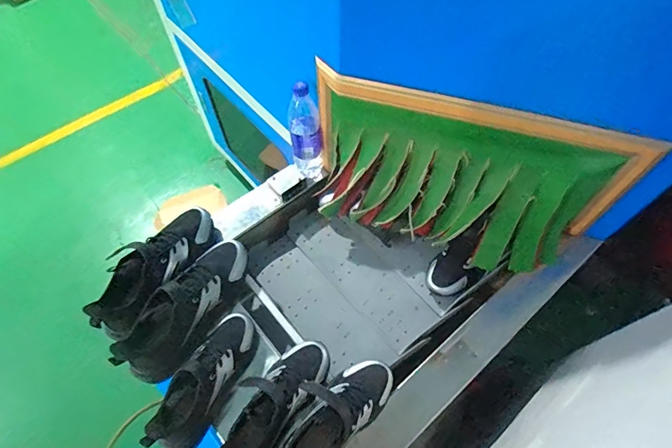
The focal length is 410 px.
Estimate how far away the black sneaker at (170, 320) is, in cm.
74.1
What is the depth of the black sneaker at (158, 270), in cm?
74.9
